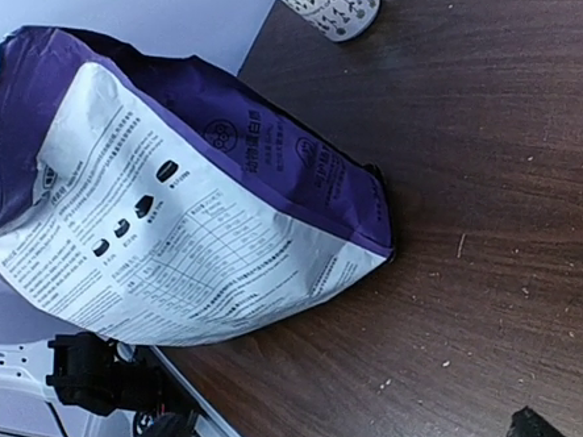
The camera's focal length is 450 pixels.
Pixel 445,324 appears at a camera distance of 303 mm.
The estimated distance from pixel 388,195 to pixel 16,44 is 312 mm.
The z-distance from the camera to pixel 16,44 is 216 mm.
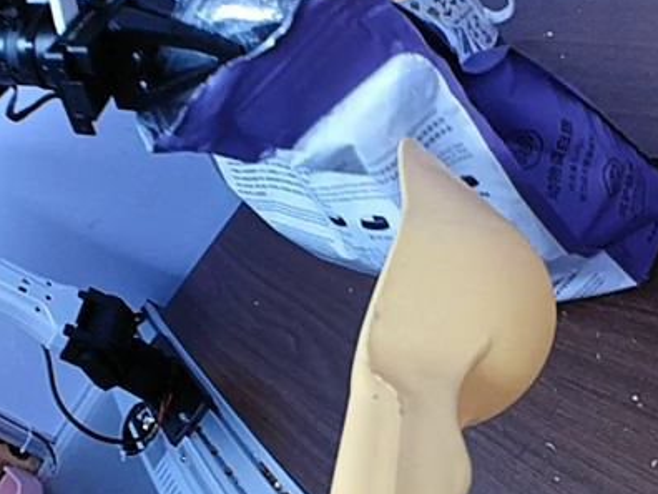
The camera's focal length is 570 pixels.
Pixel 14,187 appears at a camera distance of 695 mm.
The estimated distance from pixel 107,303 to pixel 181,473 is 198 mm.
The z-distance from the camera to pixel 537,19 is 604 mm.
